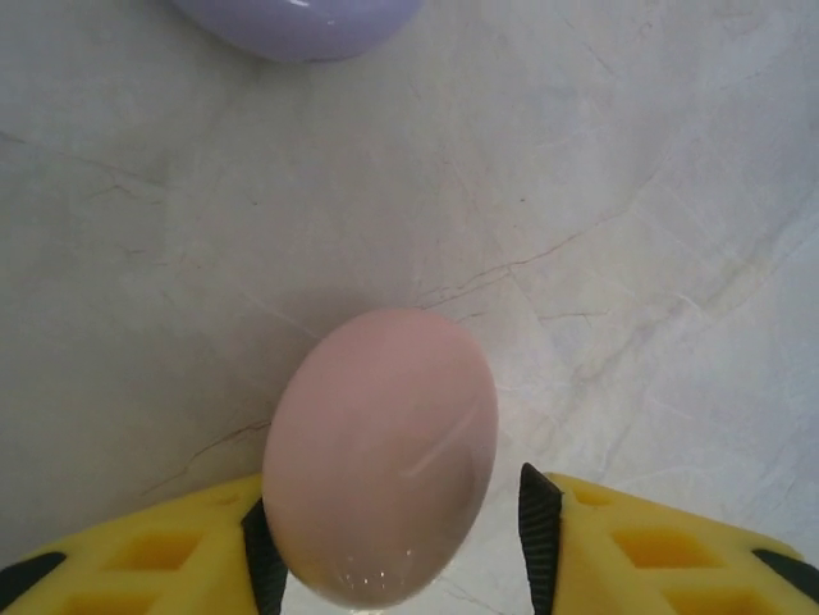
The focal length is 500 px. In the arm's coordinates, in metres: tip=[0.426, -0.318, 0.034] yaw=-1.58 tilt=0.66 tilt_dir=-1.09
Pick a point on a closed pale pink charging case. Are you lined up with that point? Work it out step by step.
Closed pale pink charging case: at (381, 455)
Spot straight below the gripper: (406, 499)
Gap right in the picture ≈ -0.014 m
Gap up in the picture ≈ 0.018 m
Picture right, in the arm's axes = (cos(yaw), sin(yaw)) = (cos(-1.58), sin(-1.58)) = (-0.009, -1.000)
Picture up, in the arm's axes = (-sin(yaw), cos(yaw)) = (1.000, -0.009)
Move = gap right × picture right + gap up × picture up = -0.014 × (-0.009, -1.000) + 0.018 × (1.000, -0.009) = (0.018, 0.014) m
Target = tip + move = (0.426, -0.318) + (0.018, 0.014) = (0.444, -0.304) m
Length of the move = √(0.018² + 0.014²) = 0.023 m
Lined up (within 0.02 m)? 0.023 ≥ 0.02, so no
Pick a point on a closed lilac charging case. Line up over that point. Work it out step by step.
Closed lilac charging case: at (301, 26)
Spot straight below the gripper: (406, 499)
Gap right in the picture ≈ -0.019 m
Gap up in the picture ≈ 0.077 m
Picture right, in the arm's axes = (cos(yaw), sin(yaw)) = (cos(-1.58), sin(-1.58)) = (-0.009, -1.000)
Picture up, in the arm's axes = (-sin(yaw), cos(yaw)) = (1.000, -0.009)
Move = gap right × picture right + gap up × picture up = -0.019 × (-0.009, -1.000) + 0.077 × (1.000, -0.009) = (0.077, 0.018) m
Target = tip + move = (0.426, -0.318) + (0.077, 0.018) = (0.503, -0.300) m
Length of the move = √(0.077² + 0.018²) = 0.079 m
Lined up before moving (within 0.02 m)? 0.079 ≥ 0.02, so no
